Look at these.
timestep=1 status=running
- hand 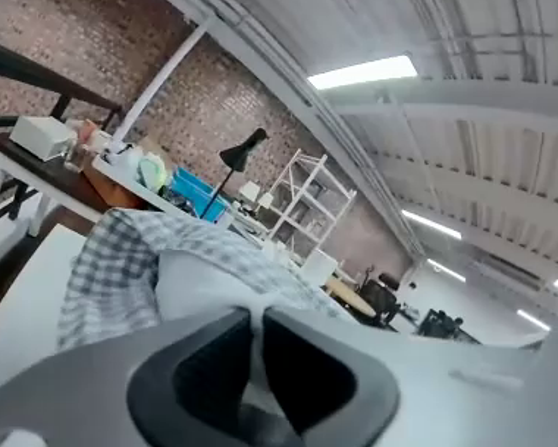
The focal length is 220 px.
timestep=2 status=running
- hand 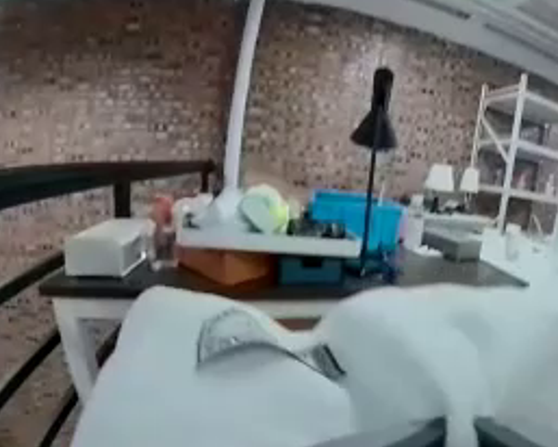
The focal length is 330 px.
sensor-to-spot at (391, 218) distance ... 1.06 meters
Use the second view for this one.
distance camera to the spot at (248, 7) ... 2.77 meters
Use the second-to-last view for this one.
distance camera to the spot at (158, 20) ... 1.76 meters
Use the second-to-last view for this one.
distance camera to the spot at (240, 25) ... 1.96 meters
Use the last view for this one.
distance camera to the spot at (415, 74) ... 2.77 meters
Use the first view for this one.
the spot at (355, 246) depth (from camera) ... 5.01 meters
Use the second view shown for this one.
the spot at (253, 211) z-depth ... 0.77 meters
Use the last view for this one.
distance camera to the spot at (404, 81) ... 2.78 meters
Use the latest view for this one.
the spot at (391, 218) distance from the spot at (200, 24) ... 2.62 meters
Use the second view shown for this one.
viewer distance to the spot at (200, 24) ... 2.81 meters
